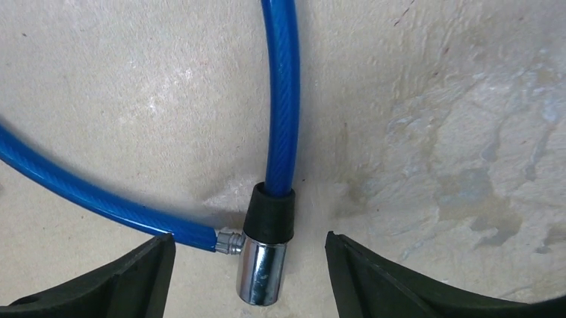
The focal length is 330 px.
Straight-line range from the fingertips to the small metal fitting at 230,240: two centimetres.
